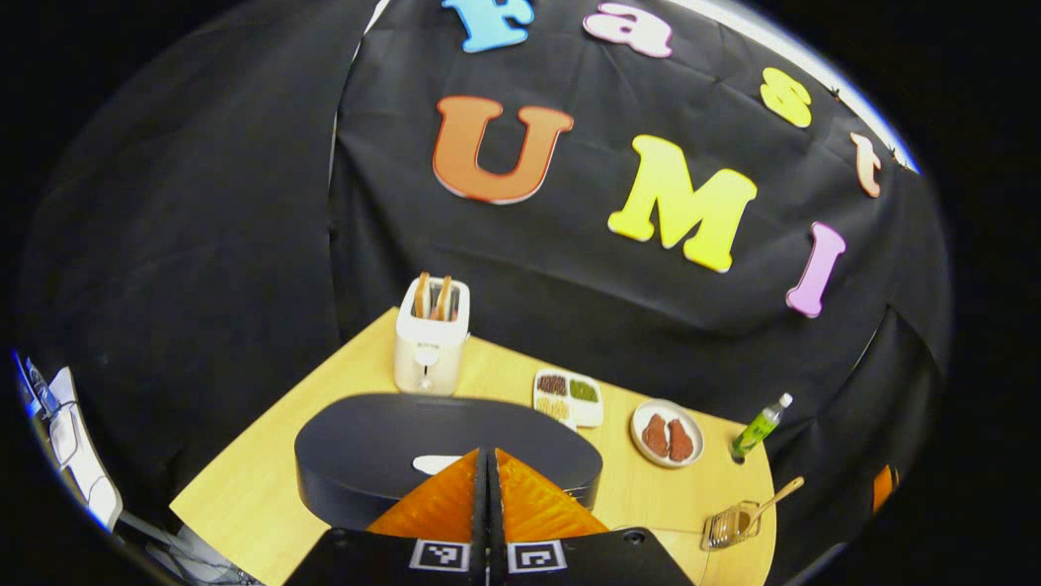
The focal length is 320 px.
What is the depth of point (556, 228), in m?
0.664
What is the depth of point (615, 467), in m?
0.477
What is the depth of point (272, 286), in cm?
65.5
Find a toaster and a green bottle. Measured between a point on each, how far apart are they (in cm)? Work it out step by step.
Toaster: at (431, 340), depth ≈ 46.1 cm
Green bottle: at (742, 442), depth ≈ 50.2 cm
Gap across the image ≈ 70.4 cm
Depth gap = 50.2 - 46.1 = 4.1 cm
Distance = √(gap across the image² + depth gap²) = √(70.4² + 4.1²) = 70.5 cm
